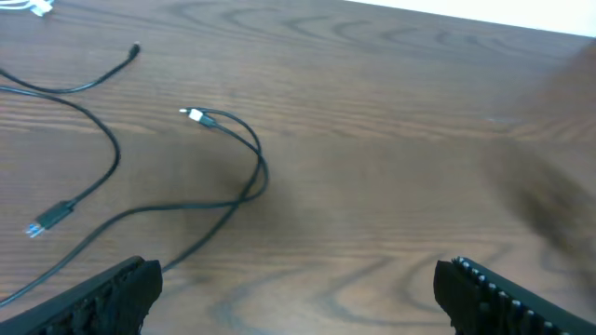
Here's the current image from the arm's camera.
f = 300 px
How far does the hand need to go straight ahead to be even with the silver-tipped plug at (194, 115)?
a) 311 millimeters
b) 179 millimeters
a

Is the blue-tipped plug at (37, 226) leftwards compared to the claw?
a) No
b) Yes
b

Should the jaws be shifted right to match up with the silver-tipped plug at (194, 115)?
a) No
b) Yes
a

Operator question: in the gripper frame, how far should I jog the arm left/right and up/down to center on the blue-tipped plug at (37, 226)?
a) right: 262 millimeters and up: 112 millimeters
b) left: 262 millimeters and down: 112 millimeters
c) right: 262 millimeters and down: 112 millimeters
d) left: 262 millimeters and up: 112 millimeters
b

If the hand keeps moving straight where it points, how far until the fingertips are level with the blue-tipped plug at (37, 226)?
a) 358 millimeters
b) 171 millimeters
b

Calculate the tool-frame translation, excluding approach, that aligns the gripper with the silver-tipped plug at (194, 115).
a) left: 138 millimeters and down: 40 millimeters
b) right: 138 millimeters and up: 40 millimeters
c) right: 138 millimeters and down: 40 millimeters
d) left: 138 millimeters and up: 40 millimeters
a

